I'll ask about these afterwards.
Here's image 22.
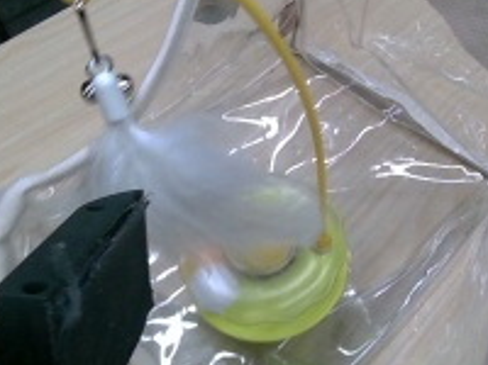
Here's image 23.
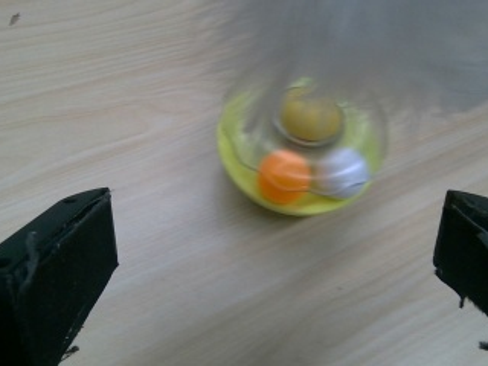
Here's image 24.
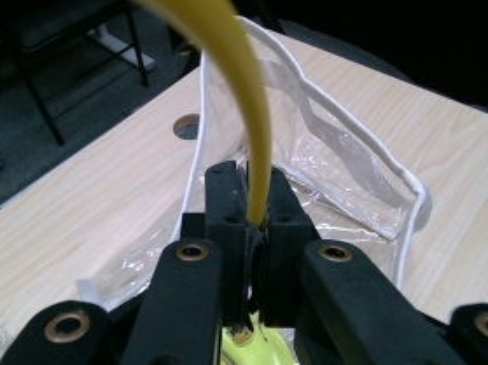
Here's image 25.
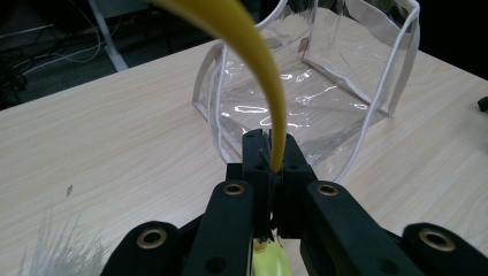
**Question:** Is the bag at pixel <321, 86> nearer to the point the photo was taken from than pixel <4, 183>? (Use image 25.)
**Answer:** no

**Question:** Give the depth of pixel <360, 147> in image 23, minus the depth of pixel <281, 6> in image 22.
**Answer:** -7.7 inches

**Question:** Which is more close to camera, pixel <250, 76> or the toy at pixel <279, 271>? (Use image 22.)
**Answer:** the toy at pixel <279, 271>

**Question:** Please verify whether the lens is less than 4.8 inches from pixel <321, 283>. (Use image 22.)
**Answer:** no

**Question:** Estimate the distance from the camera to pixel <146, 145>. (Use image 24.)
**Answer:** 19.3 inches

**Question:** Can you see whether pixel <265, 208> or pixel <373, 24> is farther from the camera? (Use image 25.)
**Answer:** pixel <373, 24>

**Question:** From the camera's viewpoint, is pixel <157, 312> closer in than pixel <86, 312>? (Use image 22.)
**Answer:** no

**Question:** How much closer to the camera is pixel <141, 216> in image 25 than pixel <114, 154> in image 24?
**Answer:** 7.6 inches

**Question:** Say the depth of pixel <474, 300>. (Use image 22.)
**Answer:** 11.7 inches

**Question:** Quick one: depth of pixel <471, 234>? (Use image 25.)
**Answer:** 11.1 inches

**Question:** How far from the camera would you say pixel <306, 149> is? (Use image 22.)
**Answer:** 14.4 inches

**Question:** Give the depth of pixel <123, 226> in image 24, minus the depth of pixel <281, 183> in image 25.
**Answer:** 13.0 inches

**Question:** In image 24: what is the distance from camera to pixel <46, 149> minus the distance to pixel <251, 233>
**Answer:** 50.5 inches

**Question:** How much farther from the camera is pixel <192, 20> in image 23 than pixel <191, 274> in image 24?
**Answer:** 8.5 inches

